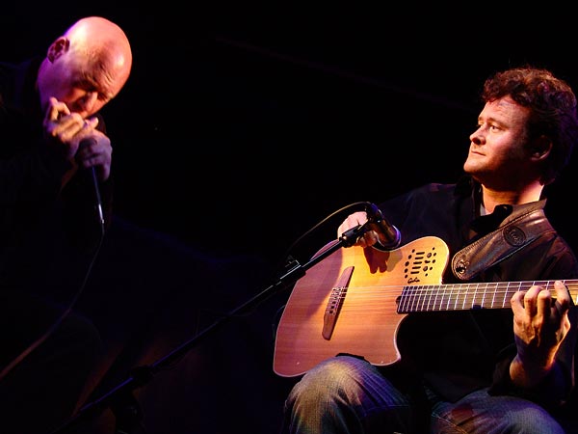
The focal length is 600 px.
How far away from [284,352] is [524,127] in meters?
1.48

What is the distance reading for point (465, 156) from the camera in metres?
4.01

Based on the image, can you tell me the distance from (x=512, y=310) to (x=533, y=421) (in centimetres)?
43

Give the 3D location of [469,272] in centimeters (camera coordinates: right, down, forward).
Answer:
(71, 22, 233)

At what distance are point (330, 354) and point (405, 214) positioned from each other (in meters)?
0.85

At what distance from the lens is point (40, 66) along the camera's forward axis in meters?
3.01

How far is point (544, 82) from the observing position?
2.76 metres

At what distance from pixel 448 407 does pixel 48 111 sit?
1975 mm

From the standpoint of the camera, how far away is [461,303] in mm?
2191

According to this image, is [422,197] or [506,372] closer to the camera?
[506,372]

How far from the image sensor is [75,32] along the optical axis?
3.08 m

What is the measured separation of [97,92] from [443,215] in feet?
5.96

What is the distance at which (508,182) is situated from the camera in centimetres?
264

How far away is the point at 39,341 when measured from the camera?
249 cm

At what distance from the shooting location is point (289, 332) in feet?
9.04

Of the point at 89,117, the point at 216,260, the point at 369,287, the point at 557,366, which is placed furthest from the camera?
the point at 216,260

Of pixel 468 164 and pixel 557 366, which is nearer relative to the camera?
pixel 557 366

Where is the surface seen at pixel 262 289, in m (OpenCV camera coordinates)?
(-0.11, 0.30, 2.43)

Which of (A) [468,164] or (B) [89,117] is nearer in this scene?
(A) [468,164]

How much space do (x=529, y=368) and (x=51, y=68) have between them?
255 centimetres

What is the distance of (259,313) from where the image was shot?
3828 mm

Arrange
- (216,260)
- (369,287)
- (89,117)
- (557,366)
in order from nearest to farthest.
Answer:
1. (557,366)
2. (369,287)
3. (89,117)
4. (216,260)

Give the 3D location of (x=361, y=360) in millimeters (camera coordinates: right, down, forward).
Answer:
(281, 553, 2299)
